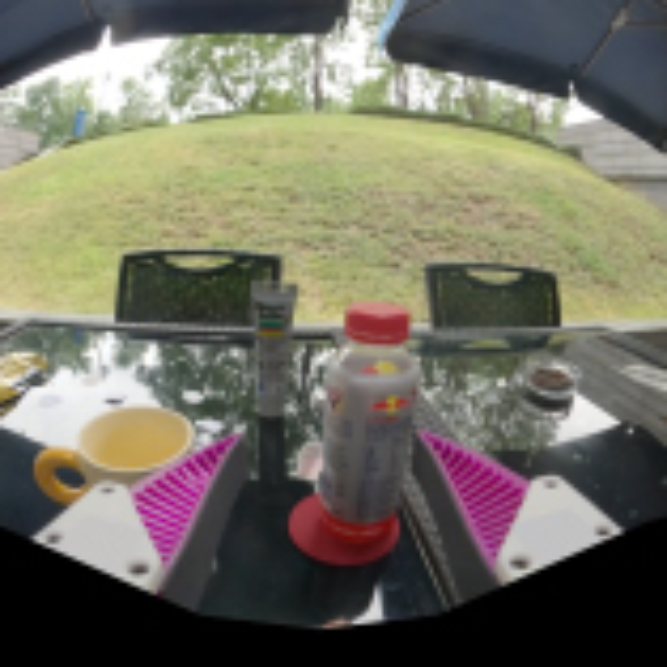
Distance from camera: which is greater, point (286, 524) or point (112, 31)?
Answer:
point (112, 31)
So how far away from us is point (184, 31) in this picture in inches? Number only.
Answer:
47
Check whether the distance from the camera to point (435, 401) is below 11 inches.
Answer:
no
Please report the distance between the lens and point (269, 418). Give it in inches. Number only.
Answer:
17
